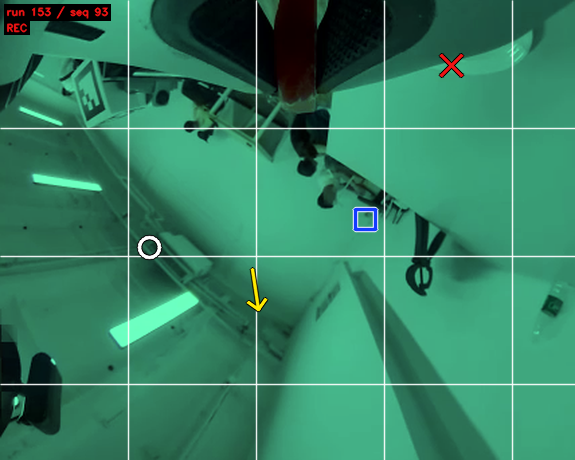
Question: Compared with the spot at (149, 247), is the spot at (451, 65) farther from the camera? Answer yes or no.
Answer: No

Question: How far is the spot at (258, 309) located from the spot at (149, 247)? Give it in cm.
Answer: About 221 cm apart.

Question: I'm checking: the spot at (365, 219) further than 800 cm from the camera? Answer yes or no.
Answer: No

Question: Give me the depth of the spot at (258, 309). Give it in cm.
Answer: It's roughly 379 cm from the lens.

